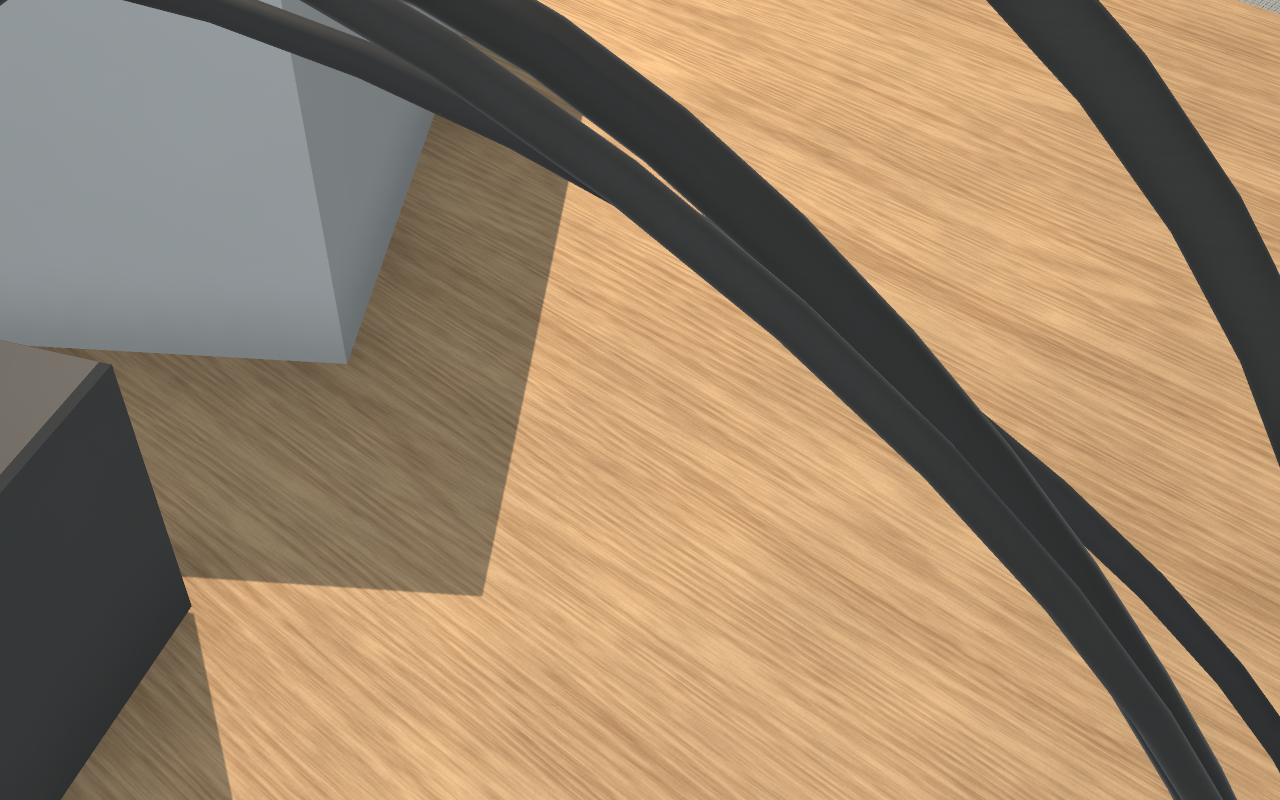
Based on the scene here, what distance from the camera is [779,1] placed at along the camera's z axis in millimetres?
737

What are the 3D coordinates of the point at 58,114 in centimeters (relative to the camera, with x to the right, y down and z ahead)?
(-18.9, -9.3, 46.6)

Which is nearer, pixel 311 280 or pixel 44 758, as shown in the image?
pixel 44 758

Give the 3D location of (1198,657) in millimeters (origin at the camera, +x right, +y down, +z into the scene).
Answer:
(106, 49, 272)

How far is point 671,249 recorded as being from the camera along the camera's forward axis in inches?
6.22

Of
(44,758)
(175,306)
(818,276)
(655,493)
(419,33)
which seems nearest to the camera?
(419,33)

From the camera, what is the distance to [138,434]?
50.3cm

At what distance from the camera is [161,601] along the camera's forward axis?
426 millimetres

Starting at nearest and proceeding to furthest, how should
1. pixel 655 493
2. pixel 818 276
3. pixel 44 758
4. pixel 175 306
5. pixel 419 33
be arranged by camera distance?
pixel 419 33, pixel 818 276, pixel 44 758, pixel 655 493, pixel 175 306

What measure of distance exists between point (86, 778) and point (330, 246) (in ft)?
0.633

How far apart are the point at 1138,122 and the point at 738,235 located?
0.060 meters

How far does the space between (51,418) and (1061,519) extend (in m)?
0.256

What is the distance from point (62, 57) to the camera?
1.479 ft

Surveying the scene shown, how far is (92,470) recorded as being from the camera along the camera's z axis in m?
0.377

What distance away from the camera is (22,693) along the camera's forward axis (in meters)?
0.367

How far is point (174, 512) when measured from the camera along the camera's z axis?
47.5cm

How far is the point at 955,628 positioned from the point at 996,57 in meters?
0.356

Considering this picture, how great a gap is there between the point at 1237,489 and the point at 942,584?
11.4 centimetres

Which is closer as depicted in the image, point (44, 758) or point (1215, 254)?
point (1215, 254)

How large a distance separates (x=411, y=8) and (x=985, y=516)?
9.0cm

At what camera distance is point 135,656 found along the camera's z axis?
41.7cm

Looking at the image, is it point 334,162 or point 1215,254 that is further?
point 334,162

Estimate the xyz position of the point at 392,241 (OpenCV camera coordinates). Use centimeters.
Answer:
(-10.1, -6.5, 58.6)
